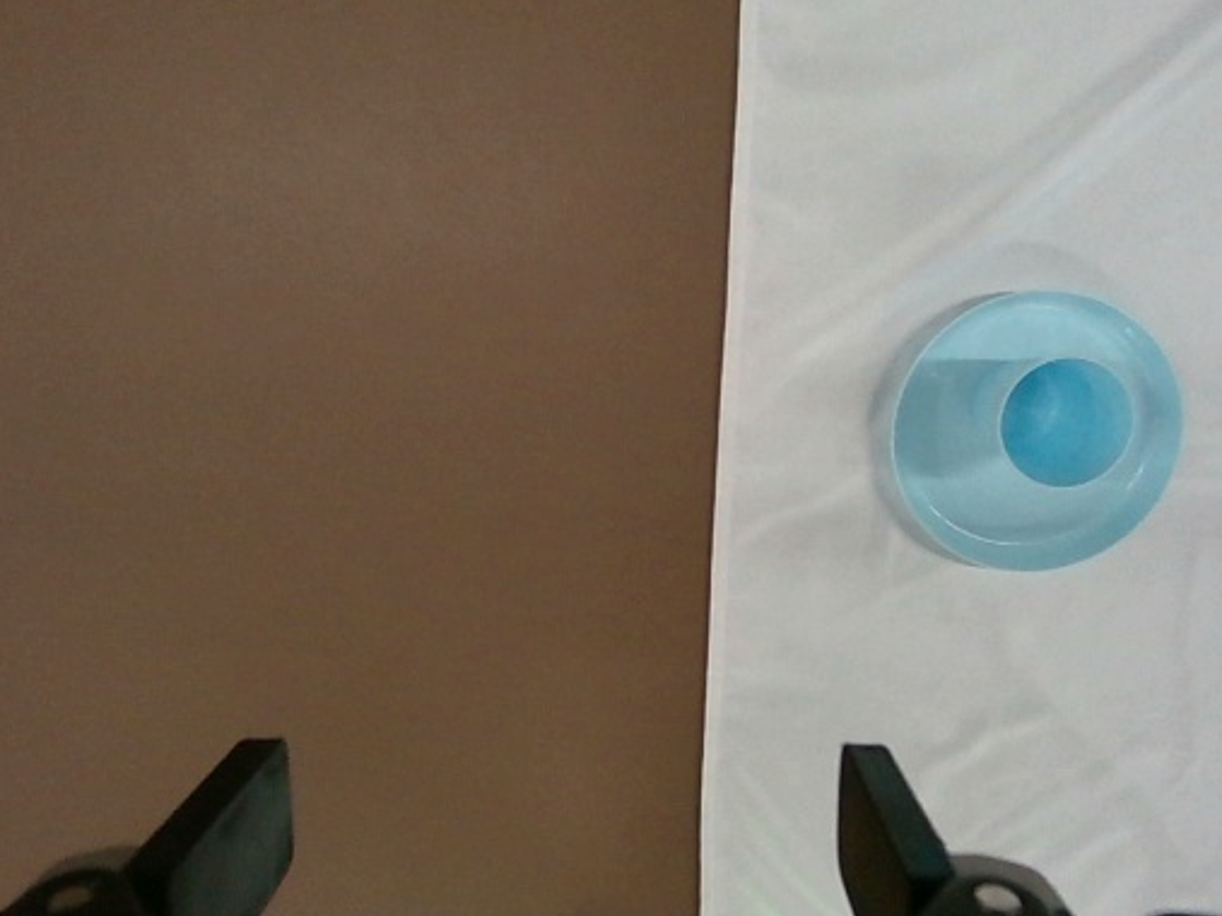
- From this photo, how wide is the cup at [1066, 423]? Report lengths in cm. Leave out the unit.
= 18.6
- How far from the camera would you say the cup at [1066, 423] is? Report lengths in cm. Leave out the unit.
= 58.5
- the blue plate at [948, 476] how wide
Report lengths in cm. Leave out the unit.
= 18.7
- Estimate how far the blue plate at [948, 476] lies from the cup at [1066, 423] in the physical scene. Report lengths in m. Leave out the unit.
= 0.079
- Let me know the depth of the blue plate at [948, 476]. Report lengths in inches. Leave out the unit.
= 24.3
